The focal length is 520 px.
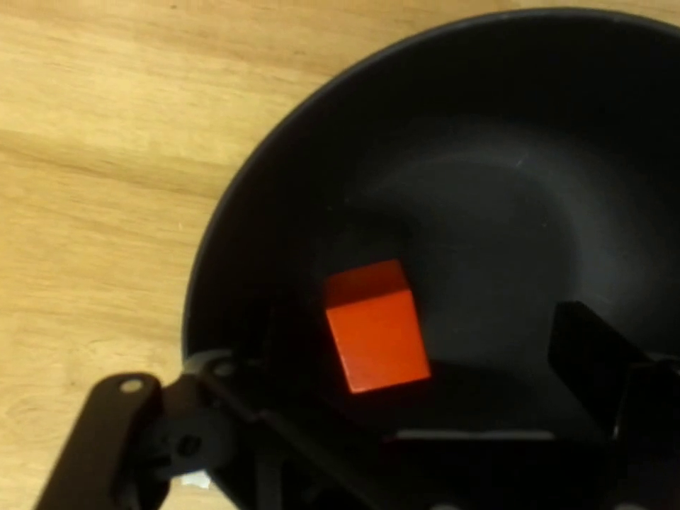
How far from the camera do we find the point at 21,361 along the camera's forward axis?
210 millimetres

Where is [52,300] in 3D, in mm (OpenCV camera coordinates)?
(-115, 18, 202)

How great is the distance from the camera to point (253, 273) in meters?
0.162

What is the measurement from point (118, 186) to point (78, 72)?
41 mm

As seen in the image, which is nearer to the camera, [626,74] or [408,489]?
[408,489]

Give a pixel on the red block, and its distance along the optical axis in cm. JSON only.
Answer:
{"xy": [380, 339], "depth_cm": 16.8}

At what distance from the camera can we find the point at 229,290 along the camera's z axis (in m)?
0.149

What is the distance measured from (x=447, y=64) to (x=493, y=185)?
0.221ft

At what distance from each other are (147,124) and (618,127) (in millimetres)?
151

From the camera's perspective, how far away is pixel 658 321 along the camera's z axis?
185 millimetres

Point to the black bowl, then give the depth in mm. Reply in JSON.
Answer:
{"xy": [473, 212], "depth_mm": 189}

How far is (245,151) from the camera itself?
185mm

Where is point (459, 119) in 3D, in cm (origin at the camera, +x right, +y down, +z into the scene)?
(3.8, -4.3, 16.7)

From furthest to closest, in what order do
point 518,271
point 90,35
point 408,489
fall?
point 518,271, point 90,35, point 408,489

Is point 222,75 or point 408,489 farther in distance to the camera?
point 222,75

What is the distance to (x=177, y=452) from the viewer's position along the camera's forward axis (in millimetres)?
111

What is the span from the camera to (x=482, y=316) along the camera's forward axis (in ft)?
0.665

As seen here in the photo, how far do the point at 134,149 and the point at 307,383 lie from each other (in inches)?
4.14

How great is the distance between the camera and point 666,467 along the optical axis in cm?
8.2
